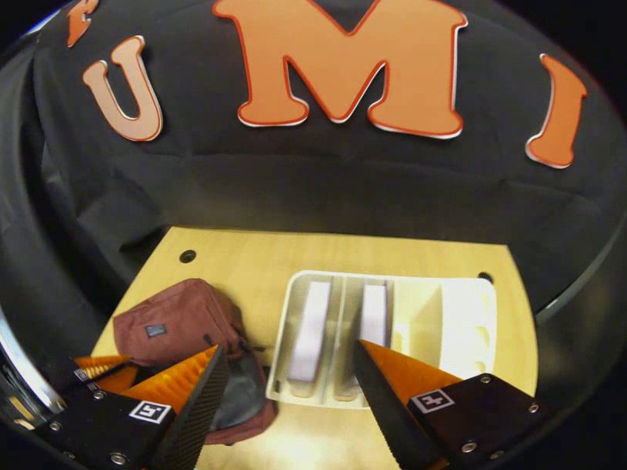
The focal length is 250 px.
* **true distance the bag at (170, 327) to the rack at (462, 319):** 56.4 centimeters
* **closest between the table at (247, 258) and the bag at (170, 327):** the bag
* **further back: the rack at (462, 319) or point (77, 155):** point (77, 155)
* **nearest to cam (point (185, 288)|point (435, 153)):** point (435, 153)
